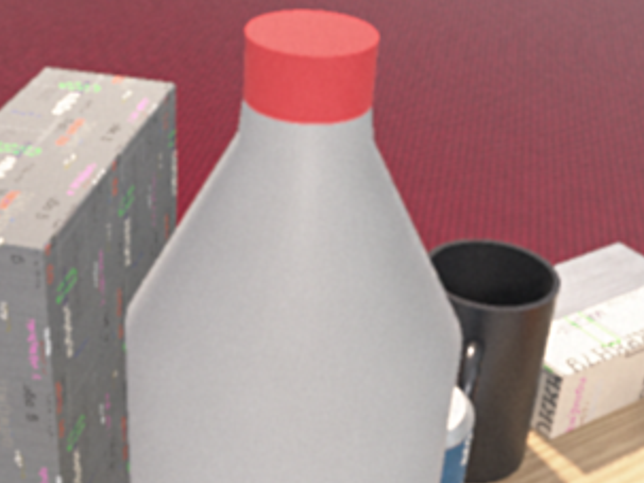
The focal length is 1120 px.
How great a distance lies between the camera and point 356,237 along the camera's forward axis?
25.9 cm

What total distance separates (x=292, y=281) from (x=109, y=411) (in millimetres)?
224

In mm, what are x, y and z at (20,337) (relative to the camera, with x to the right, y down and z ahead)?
(-103, 32, 376)

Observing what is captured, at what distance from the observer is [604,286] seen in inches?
30.63

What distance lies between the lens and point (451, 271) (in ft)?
1.948

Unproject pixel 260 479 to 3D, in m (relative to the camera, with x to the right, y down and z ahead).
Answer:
(-0.015, 0.057, 0.264)

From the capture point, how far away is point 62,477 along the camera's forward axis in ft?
1.336

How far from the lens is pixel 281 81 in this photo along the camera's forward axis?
24.7cm

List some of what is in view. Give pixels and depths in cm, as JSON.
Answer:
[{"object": "box", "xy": [28, 358], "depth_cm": 38.0}, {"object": "bottle", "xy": [285, 447], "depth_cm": 25.9}]

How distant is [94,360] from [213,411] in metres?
0.179

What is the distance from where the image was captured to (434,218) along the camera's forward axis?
8.191 feet

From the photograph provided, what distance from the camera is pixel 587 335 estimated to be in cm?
63.7

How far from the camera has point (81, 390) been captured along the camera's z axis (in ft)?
1.364
